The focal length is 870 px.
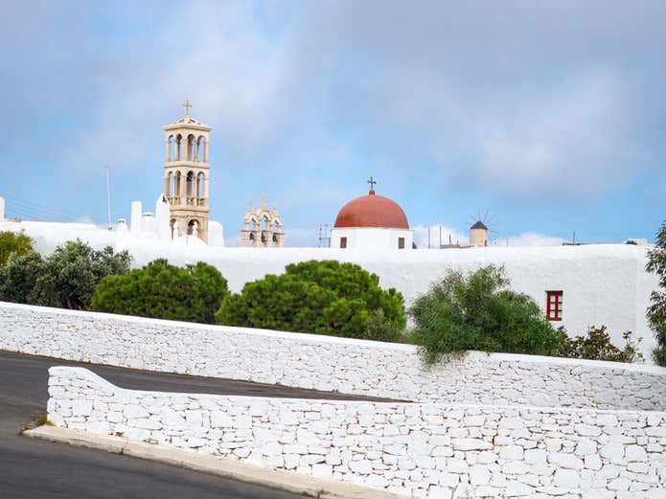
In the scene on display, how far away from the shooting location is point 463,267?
29.1m

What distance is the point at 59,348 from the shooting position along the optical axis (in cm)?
2450

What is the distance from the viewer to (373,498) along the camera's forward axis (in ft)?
42.5

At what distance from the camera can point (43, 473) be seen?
40.7 feet

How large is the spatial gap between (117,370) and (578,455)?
13.4 m

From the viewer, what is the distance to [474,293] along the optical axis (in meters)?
20.5

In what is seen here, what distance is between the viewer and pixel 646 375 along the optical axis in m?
17.8

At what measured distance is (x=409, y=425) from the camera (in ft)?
44.3

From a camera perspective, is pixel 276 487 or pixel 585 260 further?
pixel 585 260

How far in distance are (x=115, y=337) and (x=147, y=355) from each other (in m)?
1.20

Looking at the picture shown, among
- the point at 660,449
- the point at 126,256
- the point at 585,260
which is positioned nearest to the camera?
the point at 660,449

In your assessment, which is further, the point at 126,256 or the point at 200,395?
the point at 126,256

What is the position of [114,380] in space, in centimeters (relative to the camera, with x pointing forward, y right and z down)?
(2016, -506, 304)

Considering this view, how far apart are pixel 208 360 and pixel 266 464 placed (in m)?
8.66

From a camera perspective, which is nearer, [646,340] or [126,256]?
[646,340]

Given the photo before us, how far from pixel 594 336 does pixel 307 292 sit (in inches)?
321

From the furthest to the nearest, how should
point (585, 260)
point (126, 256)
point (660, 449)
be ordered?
point (126, 256)
point (585, 260)
point (660, 449)

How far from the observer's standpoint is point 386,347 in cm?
2066

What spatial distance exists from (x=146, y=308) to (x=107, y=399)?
13.7 m

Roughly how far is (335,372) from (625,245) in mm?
10763

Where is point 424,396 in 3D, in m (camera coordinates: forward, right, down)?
(20.22, 2.11, 3.40)

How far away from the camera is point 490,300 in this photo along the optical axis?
2049cm

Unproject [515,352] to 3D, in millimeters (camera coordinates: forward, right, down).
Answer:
(20855, 4351, 2474)
